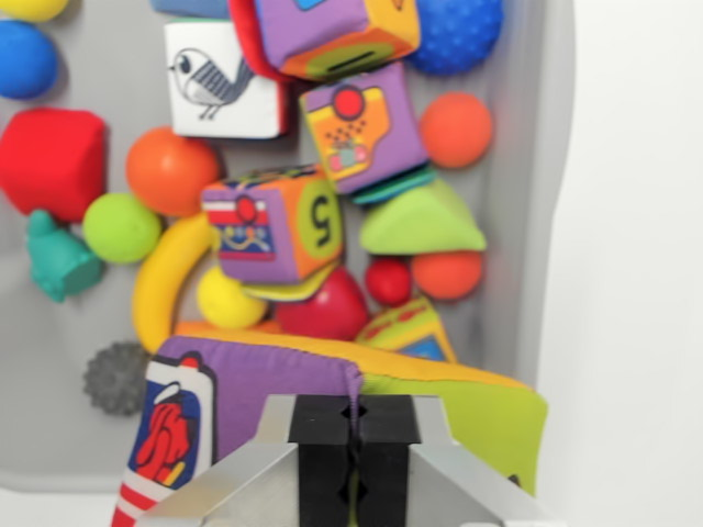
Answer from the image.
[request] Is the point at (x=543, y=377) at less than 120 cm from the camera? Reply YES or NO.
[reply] YES
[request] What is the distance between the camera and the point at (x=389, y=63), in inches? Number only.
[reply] 16.6
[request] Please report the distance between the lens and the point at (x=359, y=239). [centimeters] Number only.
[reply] 51.0
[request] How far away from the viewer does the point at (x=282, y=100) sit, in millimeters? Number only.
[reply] 420
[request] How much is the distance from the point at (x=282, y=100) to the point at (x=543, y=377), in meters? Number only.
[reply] 0.366
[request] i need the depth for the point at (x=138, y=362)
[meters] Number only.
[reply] 0.507
